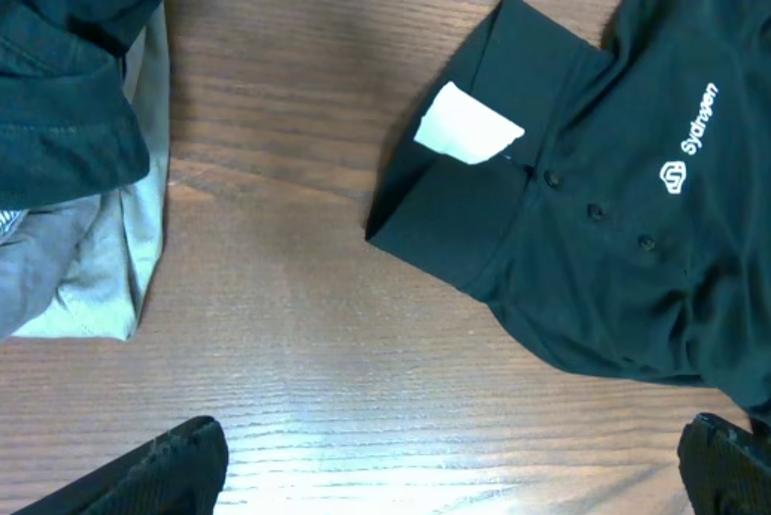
The separation between the fingertips and the shirt near (682, 239) measures 30.5 cm.
Measured sideways from the fingers, the position of the grey garment near (20, 270) is 18.1 cm to the left.
